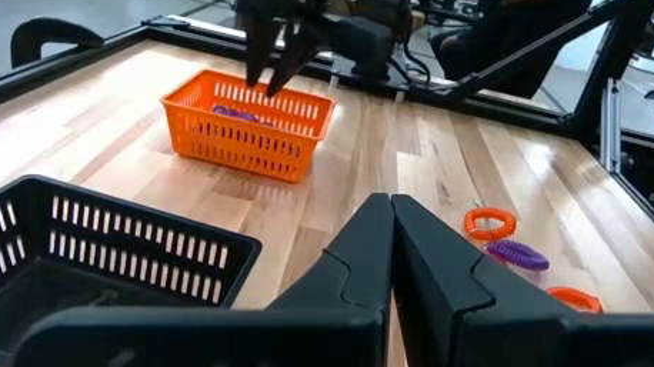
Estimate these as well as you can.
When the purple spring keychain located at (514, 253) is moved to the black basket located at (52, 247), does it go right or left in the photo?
left
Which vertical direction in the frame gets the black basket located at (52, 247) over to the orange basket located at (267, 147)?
up
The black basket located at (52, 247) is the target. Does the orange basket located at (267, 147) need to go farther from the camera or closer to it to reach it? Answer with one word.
closer
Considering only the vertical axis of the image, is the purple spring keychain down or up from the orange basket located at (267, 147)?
down
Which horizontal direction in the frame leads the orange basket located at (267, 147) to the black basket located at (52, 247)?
left
